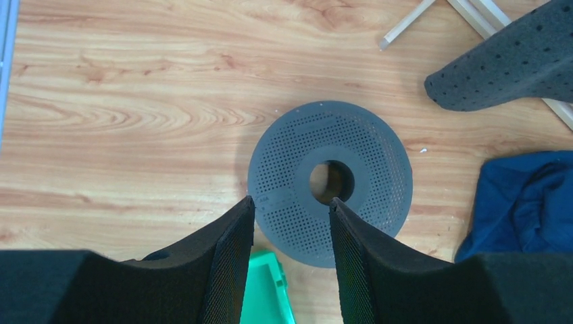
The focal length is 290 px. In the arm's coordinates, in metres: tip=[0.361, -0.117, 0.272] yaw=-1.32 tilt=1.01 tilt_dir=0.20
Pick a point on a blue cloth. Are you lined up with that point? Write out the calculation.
Blue cloth: at (524, 194)
Going straight down, the gripper lands at: (277, 202)
Offset right in the image: about 0.354 m
Offset up in the image: about 0.019 m
Image right, in the arm's axes = (cos(yaw), sin(yaw)) = (cos(-1.32), sin(-1.32)) = (0.248, -0.969)
Image up, in the arm's axes = (-sin(yaw), cos(yaw)) = (0.969, 0.248)
Move = offset right * image right + offset up * image up = 0.354 * (0.248, -0.969) + 0.019 * (0.969, 0.248) = (0.106, -0.338) m
New position = tip + move = (0.361, -0.117) + (0.106, -0.338) = (0.467, -0.455) m
Distance to move = sqrt(0.106^2 + (-0.338)^2) = 0.354 m
Lined up (within 0.02 m)? 0.354 >= 0.02, so no
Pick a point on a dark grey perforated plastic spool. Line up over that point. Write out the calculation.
Dark grey perforated plastic spool: at (329, 131)
Going straight down, the gripper lands at: (277, 202)
Offset right in the image: about 0.060 m
Offset up in the image: about 0.087 m
Image right, in the arm's axes = (cos(yaw), sin(yaw)) = (cos(-1.32), sin(-1.32)) = (0.248, -0.969)
Image up, in the arm's axes = (-sin(yaw), cos(yaw)) = (0.969, 0.248)
Move = offset right * image right + offset up * image up = 0.060 * (0.248, -0.969) + 0.087 * (0.969, 0.248) = (0.099, -0.037) m
New position = tip + move = (0.361, -0.117) + (0.099, -0.037) = (0.460, -0.154) m
Distance to move = sqrt(0.099^2 + (-0.037)^2) = 0.106 m
Lined up already (within 0.02 m)? 0.106 >= 0.02, so no
